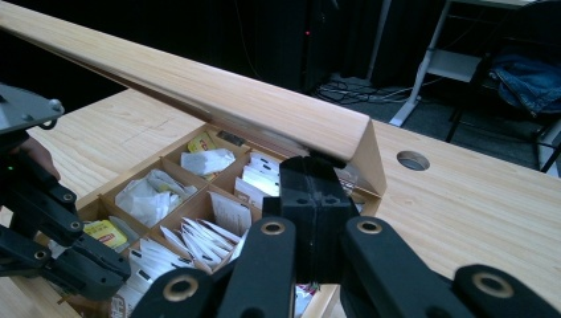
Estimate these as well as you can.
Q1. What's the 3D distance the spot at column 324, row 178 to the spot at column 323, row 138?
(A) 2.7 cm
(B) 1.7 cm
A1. B

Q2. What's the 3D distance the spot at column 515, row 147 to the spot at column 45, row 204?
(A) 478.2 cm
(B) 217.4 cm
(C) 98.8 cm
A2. B

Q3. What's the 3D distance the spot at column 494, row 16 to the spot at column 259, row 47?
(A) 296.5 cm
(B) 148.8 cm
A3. B

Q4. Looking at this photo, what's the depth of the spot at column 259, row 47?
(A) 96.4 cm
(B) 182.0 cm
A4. B

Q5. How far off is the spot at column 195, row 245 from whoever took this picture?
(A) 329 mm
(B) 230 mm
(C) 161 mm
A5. B

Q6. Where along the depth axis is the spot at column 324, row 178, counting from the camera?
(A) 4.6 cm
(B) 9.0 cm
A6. B

